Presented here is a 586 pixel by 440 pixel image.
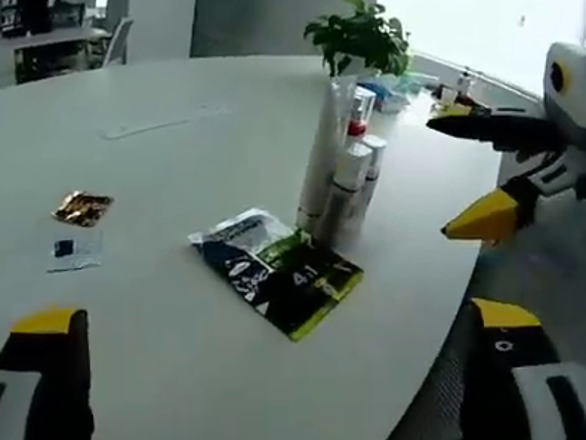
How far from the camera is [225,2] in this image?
294.8 centimetres

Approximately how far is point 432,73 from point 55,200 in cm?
252.9

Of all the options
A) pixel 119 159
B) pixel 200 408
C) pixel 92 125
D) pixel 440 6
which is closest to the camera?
pixel 200 408

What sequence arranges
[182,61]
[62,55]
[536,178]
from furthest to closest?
1. [62,55]
2. [182,61]
3. [536,178]

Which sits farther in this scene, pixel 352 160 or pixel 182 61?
pixel 182 61

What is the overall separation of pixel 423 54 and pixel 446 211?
87.98 inches

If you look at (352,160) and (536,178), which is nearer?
(536,178)

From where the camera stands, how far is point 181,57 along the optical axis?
2.761 m

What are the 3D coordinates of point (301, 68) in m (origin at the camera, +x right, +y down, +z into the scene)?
(0.041, -0.649, 1.244)

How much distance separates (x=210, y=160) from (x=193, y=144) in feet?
0.219

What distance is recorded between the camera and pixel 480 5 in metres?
1.645

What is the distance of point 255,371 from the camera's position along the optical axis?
0.759 feet

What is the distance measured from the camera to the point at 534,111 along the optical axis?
0.204 meters

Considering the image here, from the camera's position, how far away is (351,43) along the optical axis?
93.8cm

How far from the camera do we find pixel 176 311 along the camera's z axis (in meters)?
0.259

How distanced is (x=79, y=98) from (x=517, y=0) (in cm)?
270.6

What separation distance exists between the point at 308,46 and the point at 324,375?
297.7 cm

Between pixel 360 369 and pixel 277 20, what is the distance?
3251 mm

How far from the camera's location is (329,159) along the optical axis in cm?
31.0

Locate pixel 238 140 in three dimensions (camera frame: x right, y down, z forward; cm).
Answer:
(-10.0, -14.6, 55.8)

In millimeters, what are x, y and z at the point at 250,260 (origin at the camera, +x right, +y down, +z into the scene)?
(-43, 42, 321)

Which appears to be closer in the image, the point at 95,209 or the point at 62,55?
the point at 95,209

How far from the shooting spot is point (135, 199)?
1.201 feet
